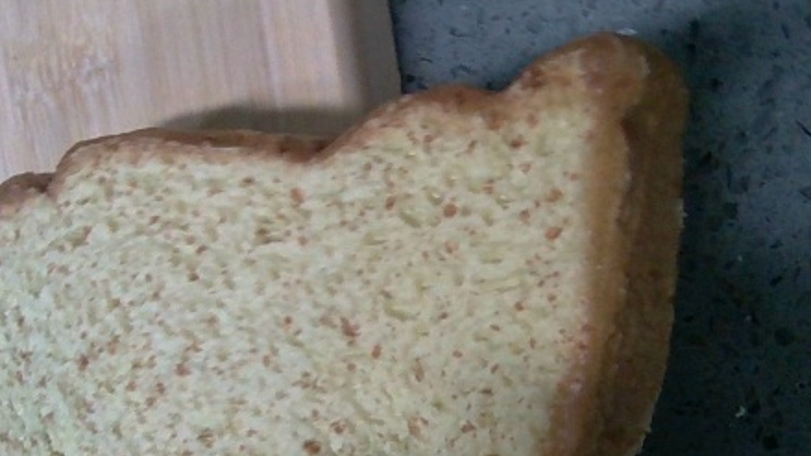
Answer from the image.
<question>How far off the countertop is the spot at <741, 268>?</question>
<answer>approx. 0.000 m</answer>
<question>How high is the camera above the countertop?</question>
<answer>approx. 0.111 m</answer>
